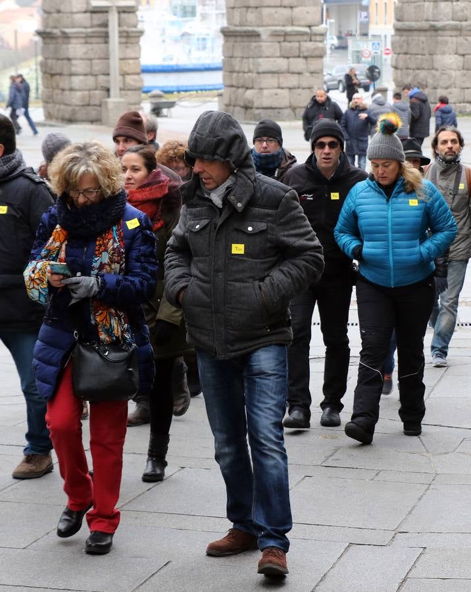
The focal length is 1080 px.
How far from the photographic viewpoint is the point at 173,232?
184 inches

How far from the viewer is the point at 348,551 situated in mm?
4582

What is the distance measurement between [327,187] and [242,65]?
2677 centimetres

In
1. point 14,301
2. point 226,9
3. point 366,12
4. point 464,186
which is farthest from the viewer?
point 366,12

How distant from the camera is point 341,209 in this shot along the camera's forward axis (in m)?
6.58

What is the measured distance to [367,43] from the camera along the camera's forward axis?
45625 mm

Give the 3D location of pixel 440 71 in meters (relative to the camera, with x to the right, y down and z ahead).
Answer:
(6.43, -7.05, 33.91)

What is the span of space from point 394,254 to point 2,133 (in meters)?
2.35

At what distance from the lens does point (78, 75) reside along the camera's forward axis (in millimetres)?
31547

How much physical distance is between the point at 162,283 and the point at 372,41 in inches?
1610

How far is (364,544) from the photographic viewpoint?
4.68 metres

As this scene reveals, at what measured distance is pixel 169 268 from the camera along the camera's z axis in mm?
4664

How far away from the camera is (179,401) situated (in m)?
6.87

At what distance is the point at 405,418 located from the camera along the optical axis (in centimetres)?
662

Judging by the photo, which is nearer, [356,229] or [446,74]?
[356,229]

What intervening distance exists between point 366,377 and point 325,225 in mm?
1007

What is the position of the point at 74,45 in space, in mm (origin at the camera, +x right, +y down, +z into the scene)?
(-4659, -7269, 31312)

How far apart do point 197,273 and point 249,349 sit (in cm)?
41

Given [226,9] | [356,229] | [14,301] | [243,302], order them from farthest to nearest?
[226,9]
[356,229]
[14,301]
[243,302]

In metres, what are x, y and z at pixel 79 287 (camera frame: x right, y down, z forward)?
(-0.66, -0.03, 4.56)

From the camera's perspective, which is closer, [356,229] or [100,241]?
[100,241]

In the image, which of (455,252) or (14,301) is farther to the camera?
(455,252)

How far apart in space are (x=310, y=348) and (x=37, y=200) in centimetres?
419
